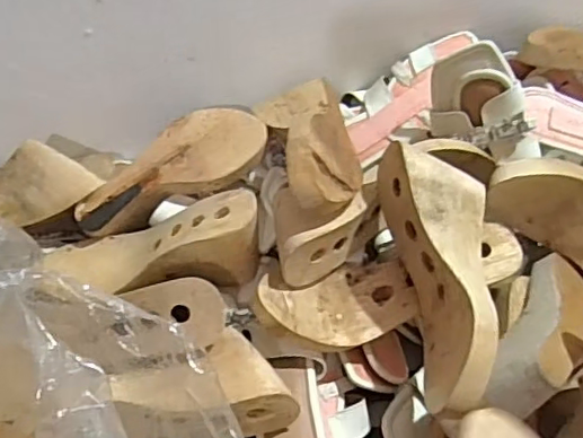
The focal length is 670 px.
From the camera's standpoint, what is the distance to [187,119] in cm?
65.3

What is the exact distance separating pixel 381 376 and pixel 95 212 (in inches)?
12.24

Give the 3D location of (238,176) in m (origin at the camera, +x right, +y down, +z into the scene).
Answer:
(-0.054, -0.043, 0.672)

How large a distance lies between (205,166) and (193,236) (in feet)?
0.31

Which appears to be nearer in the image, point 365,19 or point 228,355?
point 228,355

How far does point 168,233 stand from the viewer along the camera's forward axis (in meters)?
0.61

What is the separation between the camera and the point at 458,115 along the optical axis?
2.100ft

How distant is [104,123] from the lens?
703mm

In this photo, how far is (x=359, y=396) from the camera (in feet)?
1.95

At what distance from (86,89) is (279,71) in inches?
7.90

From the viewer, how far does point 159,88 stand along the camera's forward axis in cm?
69.0

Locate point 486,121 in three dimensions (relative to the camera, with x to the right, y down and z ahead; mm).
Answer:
(182, -91, 626)

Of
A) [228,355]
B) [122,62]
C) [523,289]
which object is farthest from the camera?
[122,62]

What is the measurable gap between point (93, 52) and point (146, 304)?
0.27m

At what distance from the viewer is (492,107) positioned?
621mm

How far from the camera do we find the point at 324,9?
67.4 cm

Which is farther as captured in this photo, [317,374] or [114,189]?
[114,189]

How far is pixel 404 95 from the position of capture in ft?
2.26

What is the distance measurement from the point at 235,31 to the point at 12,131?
0.850 feet

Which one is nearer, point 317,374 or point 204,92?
point 317,374

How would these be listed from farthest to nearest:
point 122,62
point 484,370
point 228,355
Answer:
point 122,62 > point 228,355 > point 484,370

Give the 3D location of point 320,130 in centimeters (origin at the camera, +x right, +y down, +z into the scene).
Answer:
(2.5, -7.6, 57.4)

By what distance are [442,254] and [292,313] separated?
0.440 ft
